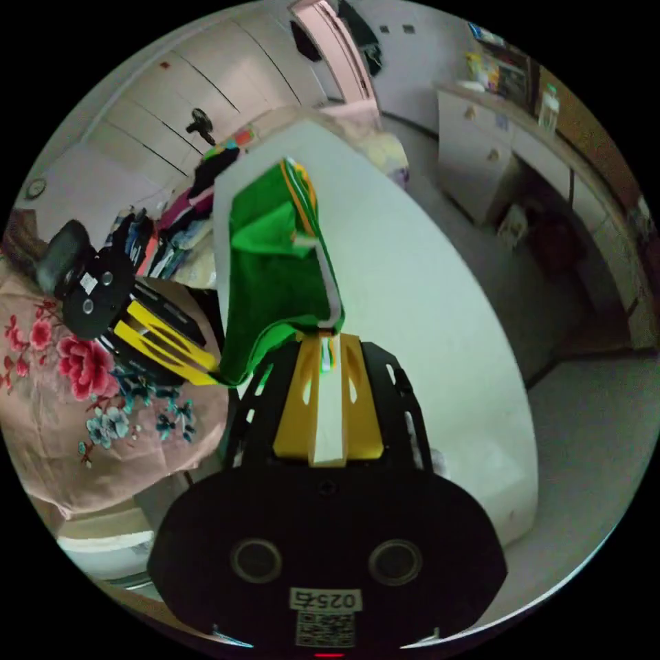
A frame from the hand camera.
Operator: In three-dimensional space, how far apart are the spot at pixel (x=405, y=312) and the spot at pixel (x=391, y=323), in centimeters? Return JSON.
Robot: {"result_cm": 2.4}
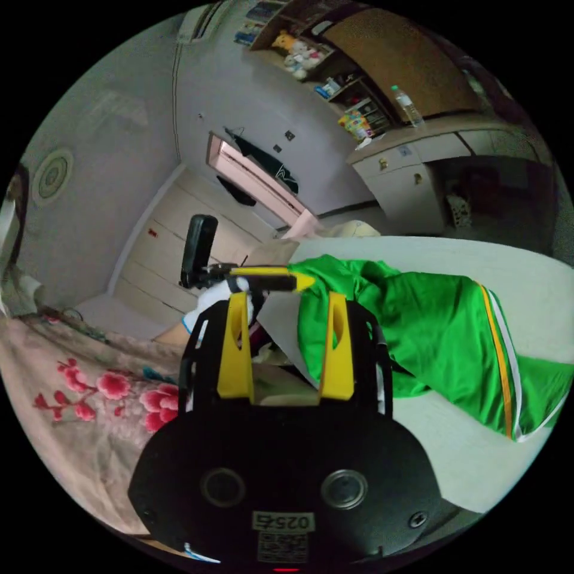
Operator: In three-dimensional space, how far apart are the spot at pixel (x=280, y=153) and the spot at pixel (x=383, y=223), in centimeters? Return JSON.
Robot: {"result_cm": 138.9}
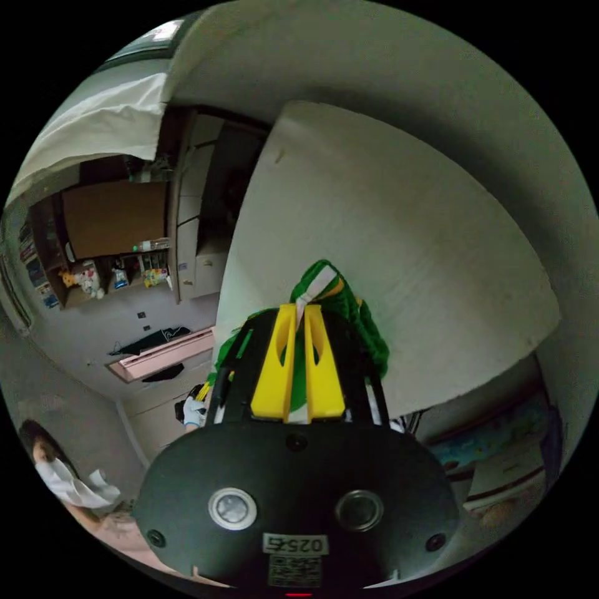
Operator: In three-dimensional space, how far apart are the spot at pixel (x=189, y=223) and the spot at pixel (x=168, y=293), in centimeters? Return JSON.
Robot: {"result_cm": 128.4}
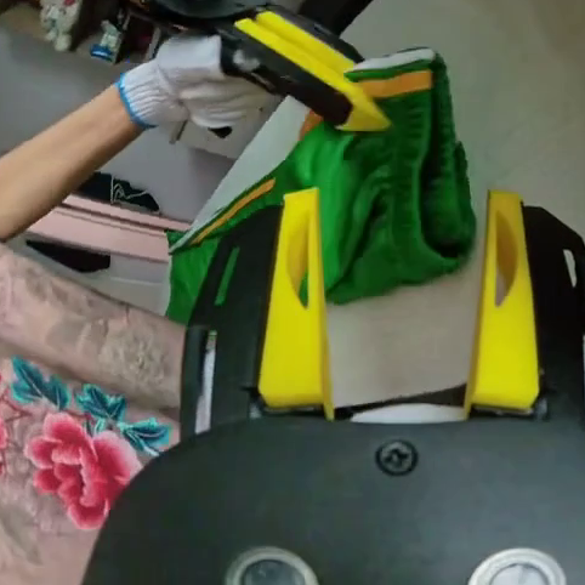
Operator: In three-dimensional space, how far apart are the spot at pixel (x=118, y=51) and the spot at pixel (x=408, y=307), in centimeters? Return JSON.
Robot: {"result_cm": 171.0}
